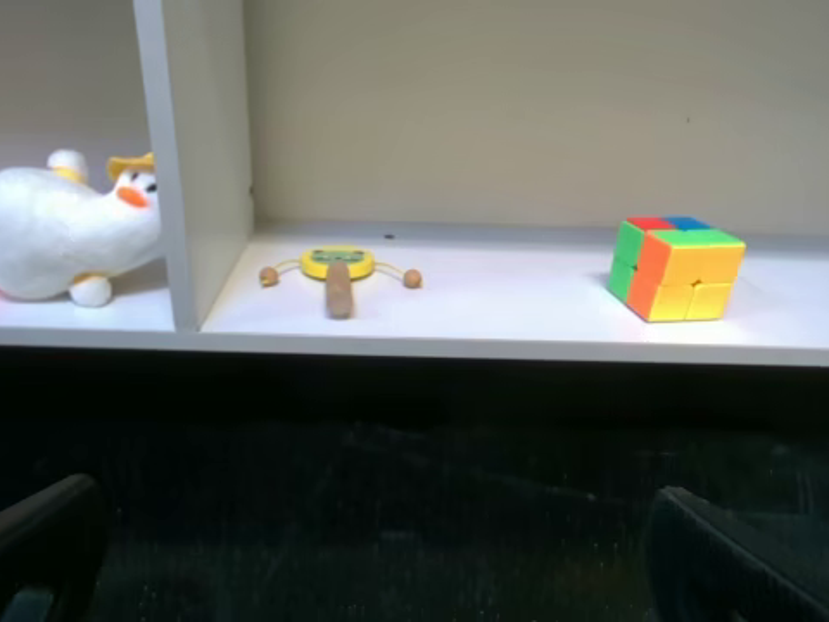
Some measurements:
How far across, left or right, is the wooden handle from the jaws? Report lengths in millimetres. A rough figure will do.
28 left
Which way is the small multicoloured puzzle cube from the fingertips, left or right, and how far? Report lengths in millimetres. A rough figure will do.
168 right
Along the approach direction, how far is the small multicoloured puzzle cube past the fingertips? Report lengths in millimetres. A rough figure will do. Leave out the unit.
227
